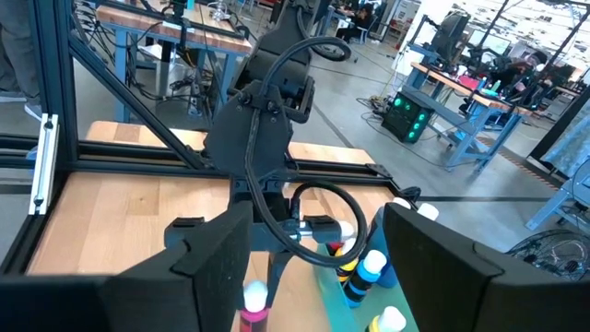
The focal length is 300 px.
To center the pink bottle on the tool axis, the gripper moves 5.3 cm to the left and 21.4 cm down.
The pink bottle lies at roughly 32.9 cm from the camera.
